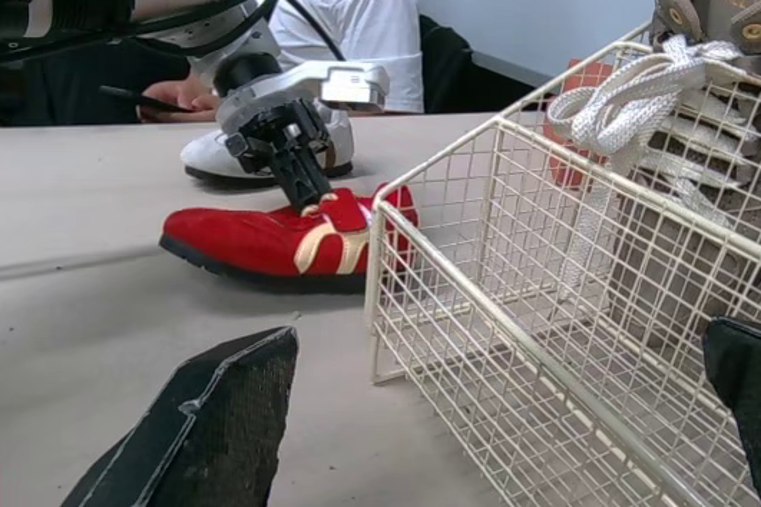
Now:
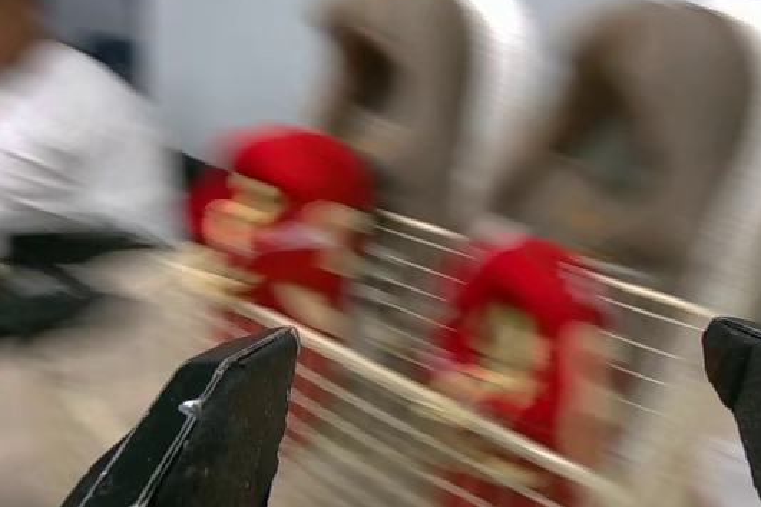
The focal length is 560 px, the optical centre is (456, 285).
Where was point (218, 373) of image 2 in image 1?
on the gripper
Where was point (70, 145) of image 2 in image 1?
[333, 1]
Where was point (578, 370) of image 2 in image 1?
out of view
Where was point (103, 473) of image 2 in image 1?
on the gripper
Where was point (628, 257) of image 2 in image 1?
out of view
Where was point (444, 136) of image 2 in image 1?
out of view
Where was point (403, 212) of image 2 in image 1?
out of view
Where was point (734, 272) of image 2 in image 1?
out of view
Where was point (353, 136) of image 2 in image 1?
out of view
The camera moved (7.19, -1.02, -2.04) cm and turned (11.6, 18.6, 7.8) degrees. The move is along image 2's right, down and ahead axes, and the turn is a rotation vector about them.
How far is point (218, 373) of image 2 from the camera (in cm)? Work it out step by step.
Match in image 1: it moves with the camera, so can't triangulate
Depth by eye ≈ 7.3 cm
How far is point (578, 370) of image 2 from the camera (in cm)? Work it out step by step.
Match in image 1: out of view, so can't triangulate
Depth by eye ≈ 17.9 cm
